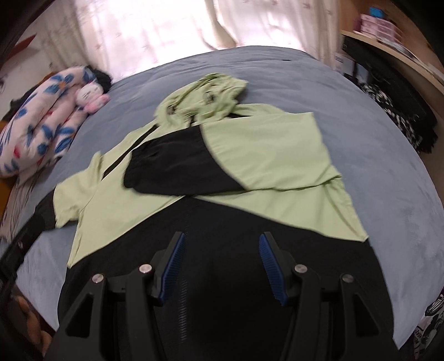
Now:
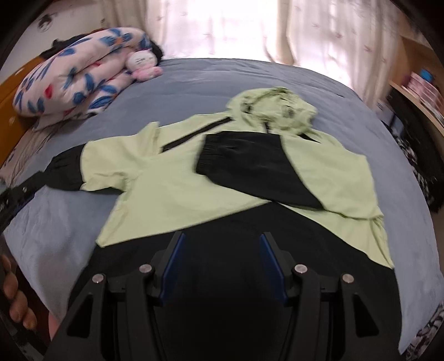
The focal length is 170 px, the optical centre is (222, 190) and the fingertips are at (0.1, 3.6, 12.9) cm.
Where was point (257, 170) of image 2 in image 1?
[173, 169]
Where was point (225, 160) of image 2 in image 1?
[145, 170]
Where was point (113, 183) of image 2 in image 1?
[71, 216]
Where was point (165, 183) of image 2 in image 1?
[103, 205]
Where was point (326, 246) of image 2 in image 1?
[249, 232]
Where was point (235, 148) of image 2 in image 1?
[156, 154]
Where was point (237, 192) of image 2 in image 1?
[157, 195]
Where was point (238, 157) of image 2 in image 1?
[155, 162]
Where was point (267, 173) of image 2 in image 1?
[182, 169]
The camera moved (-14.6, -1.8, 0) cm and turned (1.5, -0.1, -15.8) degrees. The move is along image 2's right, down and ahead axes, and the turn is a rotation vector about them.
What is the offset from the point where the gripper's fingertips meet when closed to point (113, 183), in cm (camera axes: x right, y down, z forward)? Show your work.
In image 1: (71, 216)
Lens distortion: too large to triangulate
Estimated depth ≈ 27.2 cm
Right of the camera ≈ -20.5 cm
Down from the camera ≈ -1.4 cm
Offset = (right, down, depth) - fingertips = (-20.5, -1.4, 27.2) - (0.1, 3.6, 12.9) = (-20.6, -5.0, 14.3) cm
Between the fingers? no
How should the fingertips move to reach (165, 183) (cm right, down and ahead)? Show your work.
In image 1: (103, 205)
Lens distortion: too large to triangulate
Estimated depth ≈ 29.3 cm
Right of the camera ≈ -10.2 cm
Down from the camera ≈ -1.4 cm
Offset = (right, down, depth) - fingertips = (-10.2, -1.4, 29.3) - (0.1, 3.6, 12.9) = (-10.3, -5.0, 16.4) cm
Between the fingers? no
